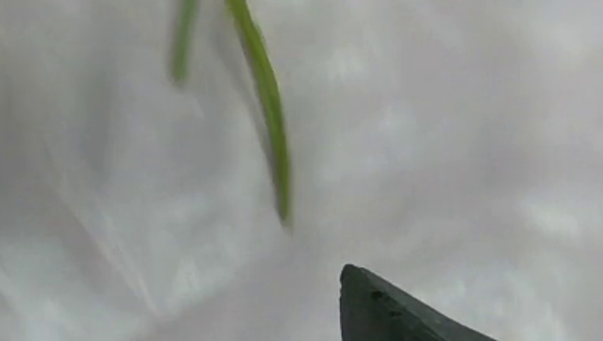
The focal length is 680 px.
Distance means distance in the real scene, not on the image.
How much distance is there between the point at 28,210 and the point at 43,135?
3.3 cm

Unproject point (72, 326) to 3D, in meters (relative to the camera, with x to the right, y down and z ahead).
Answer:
(-0.097, 0.066, 0.274)

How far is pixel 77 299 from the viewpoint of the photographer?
10.87 inches

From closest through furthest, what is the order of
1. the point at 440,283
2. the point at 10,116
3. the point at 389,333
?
the point at 389,333 → the point at 10,116 → the point at 440,283

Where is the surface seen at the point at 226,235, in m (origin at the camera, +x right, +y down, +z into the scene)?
(-0.034, 0.029, 0.297)

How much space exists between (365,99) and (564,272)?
0.12 metres

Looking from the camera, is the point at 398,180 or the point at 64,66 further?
the point at 398,180

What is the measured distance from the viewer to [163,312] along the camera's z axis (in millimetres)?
286

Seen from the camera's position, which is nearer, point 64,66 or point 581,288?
point 64,66

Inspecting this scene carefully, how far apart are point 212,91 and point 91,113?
54 mm

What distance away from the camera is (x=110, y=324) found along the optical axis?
0.28m

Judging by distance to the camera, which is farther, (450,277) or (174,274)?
(450,277)

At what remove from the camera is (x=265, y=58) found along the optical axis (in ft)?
1.01

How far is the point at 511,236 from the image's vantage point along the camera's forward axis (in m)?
0.33

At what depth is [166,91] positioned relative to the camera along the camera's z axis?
29.4 centimetres

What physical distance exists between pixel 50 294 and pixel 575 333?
0.24m

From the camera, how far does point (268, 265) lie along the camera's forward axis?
0.988ft

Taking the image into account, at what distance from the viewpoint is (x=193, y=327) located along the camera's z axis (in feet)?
0.95

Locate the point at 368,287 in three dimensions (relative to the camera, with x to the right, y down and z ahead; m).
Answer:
(0.012, 0.022, 0.132)

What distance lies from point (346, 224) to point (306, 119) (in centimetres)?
5.1

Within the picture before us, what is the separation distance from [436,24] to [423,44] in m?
0.01

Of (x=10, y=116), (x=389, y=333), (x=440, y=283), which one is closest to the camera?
(x=389, y=333)

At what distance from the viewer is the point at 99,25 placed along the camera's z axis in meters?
0.29
